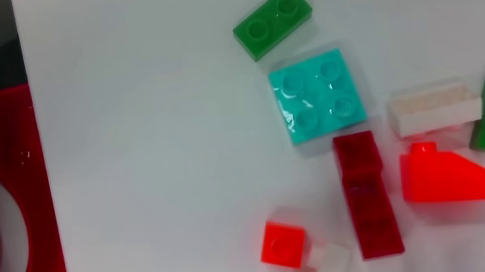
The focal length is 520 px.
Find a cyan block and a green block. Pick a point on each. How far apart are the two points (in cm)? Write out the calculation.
Cyan block: at (316, 92), depth ≈ 21.2 cm
Green block: at (283, 13), depth ≈ 21.7 cm
Offset across the image ≈ 3.5 cm
Depth offset = 21.7 - 21.2 = 0.5 cm
Distance = √(offset across the image² + depth offset²) = √(3.5² + 0.5²) = 3.5 cm
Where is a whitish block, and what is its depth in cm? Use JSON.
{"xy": [438, 107], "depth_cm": 20.4}
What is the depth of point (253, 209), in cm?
21.8
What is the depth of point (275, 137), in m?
0.22
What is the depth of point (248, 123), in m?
0.22
